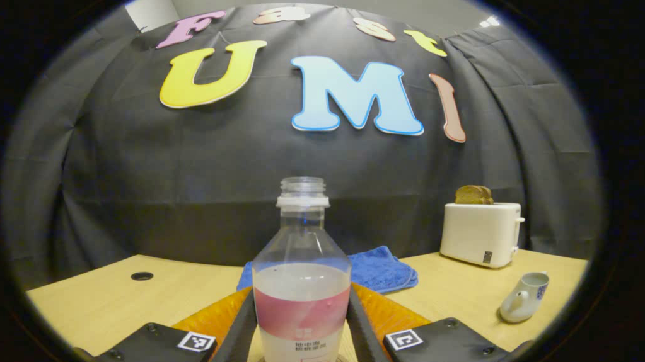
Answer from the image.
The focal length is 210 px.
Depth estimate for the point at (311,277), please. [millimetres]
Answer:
93 millimetres
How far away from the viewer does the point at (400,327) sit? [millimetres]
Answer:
71 millimetres
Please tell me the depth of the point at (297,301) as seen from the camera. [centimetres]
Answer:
8.6 centimetres
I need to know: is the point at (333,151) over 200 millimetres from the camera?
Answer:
yes
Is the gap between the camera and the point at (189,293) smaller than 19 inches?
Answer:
yes
